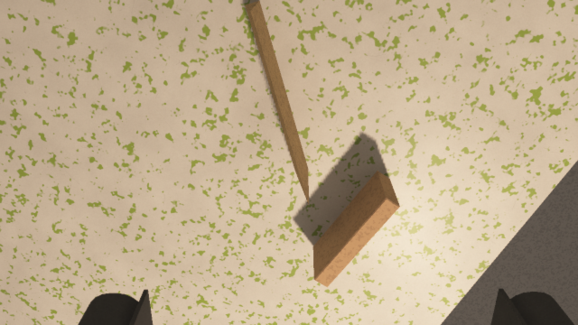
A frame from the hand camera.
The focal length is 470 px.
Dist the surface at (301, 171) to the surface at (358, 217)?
6.7 cm
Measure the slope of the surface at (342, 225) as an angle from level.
90 deg
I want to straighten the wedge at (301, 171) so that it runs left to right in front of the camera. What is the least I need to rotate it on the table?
74 deg
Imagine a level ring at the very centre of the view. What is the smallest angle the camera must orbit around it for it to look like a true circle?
24 deg
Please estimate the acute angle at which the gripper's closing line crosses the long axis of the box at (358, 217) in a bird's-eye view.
56 deg
